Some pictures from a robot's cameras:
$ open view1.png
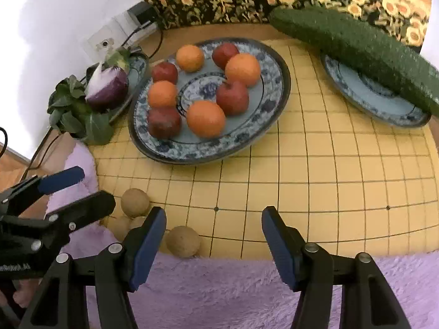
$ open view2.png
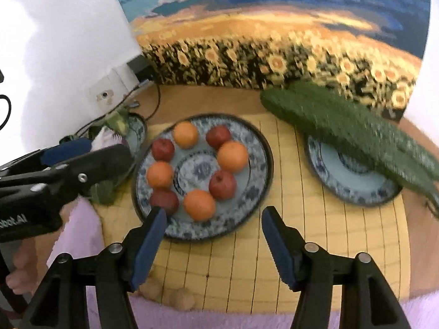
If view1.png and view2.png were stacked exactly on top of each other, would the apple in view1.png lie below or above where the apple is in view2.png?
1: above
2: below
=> 1
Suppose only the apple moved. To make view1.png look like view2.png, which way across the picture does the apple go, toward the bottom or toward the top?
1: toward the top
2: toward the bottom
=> 2
